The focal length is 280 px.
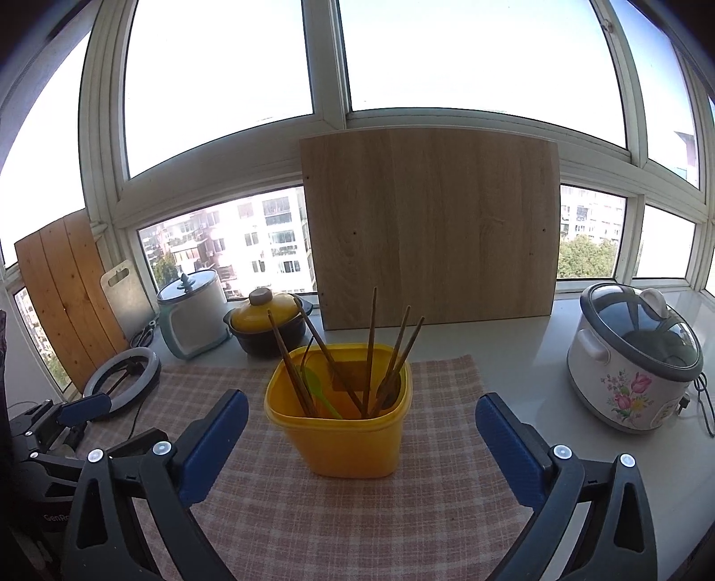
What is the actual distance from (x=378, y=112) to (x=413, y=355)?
0.518 meters

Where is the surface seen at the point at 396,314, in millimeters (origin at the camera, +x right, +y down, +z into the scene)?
(80, 9, 590)

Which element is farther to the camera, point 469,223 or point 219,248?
point 219,248

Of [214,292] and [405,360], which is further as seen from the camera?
[214,292]

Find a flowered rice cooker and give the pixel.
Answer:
(635, 358)

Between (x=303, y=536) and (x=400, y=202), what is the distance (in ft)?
1.822

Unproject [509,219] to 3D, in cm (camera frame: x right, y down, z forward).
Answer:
(31.1, -19.0, 48.7)

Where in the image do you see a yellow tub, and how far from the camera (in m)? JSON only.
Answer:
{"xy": [340, 429], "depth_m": 0.222}

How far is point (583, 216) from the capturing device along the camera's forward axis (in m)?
0.565

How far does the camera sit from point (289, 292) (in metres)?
0.730

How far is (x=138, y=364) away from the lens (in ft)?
1.669

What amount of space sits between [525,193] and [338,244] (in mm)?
411

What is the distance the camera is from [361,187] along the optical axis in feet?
1.608

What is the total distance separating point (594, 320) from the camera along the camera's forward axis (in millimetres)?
286

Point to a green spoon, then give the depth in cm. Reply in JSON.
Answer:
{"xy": [317, 390], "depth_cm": 32.0}

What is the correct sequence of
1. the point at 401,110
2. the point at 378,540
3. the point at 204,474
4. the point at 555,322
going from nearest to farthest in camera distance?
1. the point at 204,474
2. the point at 378,540
3. the point at 401,110
4. the point at 555,322

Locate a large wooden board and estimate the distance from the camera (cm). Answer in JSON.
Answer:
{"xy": [429, 224], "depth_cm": 50.8}

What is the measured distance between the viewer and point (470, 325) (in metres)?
0.570

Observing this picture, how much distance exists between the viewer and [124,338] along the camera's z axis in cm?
60.2

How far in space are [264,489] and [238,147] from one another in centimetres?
64.2

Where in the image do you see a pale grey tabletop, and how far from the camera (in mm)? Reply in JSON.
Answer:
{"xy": [527, 358], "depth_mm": 452}

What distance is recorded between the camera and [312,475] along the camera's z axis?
31.2 centimetres
